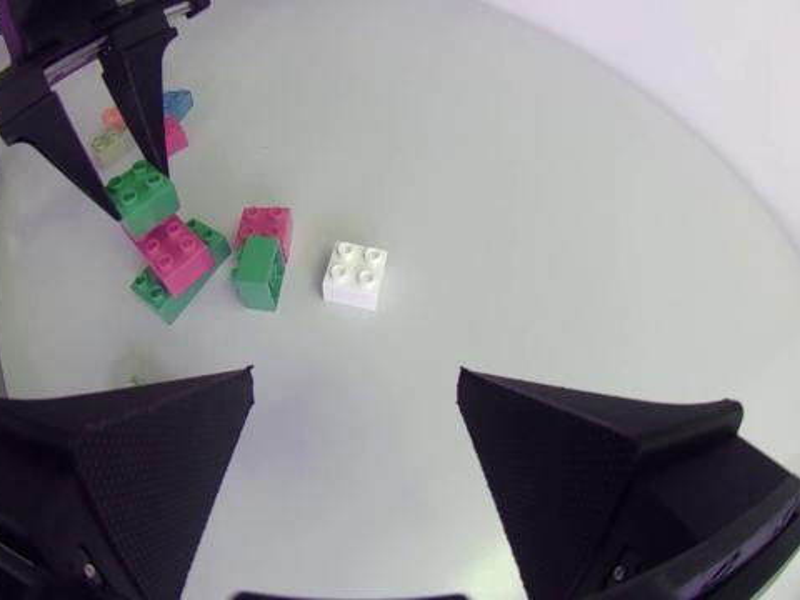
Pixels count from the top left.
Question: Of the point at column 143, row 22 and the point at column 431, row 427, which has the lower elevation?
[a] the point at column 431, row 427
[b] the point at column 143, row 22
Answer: [a] the point at column 431, row 427

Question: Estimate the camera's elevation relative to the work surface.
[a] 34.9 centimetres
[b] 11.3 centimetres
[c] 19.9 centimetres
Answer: [c] 19.9 centimetres

